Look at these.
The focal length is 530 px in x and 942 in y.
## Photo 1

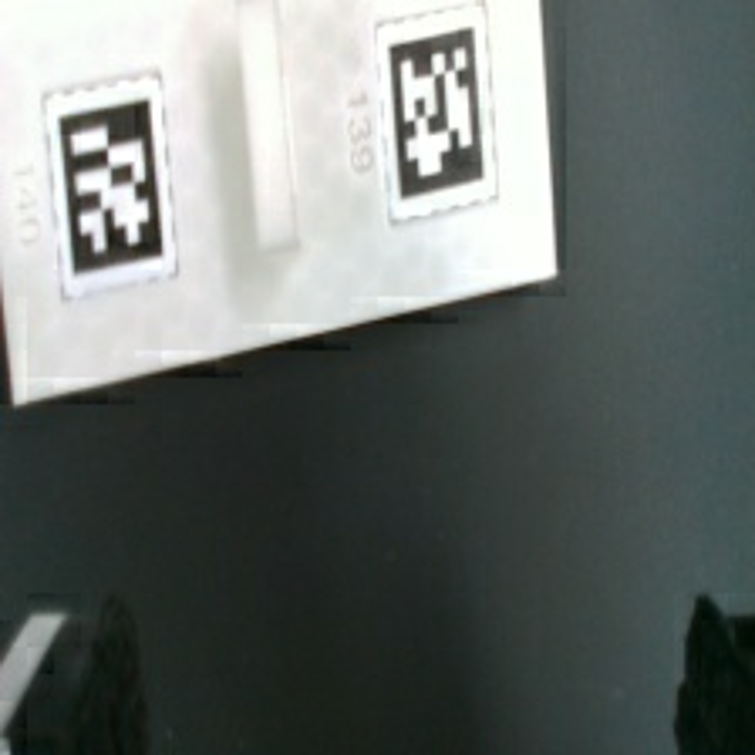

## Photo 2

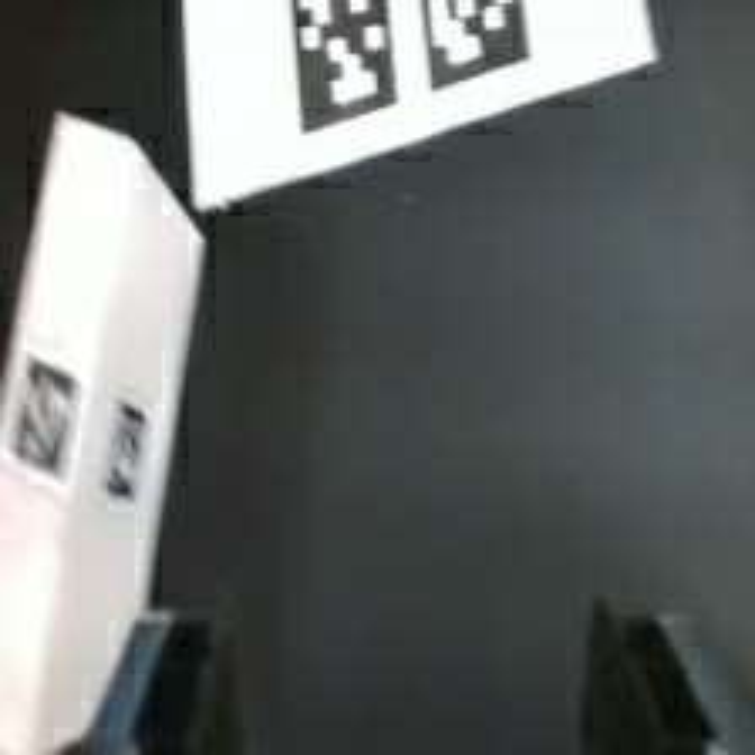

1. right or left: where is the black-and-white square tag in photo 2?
left
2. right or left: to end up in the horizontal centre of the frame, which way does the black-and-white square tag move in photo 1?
right
